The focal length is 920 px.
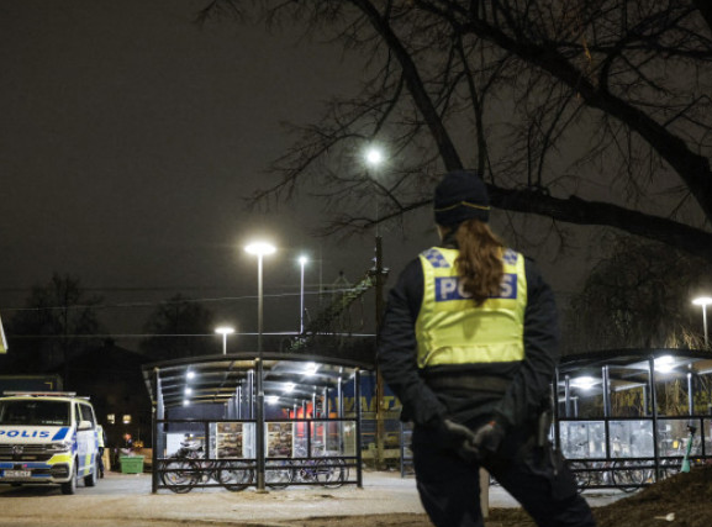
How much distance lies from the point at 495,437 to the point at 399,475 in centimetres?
2707

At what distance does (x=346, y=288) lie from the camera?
38.3 metres

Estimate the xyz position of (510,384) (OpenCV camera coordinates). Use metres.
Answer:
(0.57, 0.44, 3.35)

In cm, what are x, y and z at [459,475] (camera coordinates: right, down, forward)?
(38, 77, 330)

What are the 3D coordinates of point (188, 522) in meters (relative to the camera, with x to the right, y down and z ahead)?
(-2.31, 3.58, 12.60)

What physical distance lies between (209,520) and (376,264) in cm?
2282

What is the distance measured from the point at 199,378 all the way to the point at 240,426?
6.34ft

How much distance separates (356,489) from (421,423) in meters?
18.6

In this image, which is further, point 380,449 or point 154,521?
point 380,449

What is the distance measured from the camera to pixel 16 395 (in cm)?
2147

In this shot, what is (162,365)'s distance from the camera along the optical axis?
21890 mm

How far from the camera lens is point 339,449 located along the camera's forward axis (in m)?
24.4

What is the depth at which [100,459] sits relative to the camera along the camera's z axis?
28658mm

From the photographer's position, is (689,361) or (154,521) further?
(689,361)

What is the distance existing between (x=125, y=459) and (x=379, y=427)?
8919mm

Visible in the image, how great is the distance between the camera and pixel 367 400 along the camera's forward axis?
1706 inches

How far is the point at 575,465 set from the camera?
19.6 meters

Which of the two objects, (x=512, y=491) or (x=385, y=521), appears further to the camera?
(x=385, y=521)

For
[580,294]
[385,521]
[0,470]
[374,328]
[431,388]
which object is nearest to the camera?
[431,388]

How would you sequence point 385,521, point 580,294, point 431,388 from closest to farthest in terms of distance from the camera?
point 431,388
point 385,521
point 580,294

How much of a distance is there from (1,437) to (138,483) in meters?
6.66

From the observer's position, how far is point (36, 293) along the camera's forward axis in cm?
7413

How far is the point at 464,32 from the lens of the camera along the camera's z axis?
9.87 m
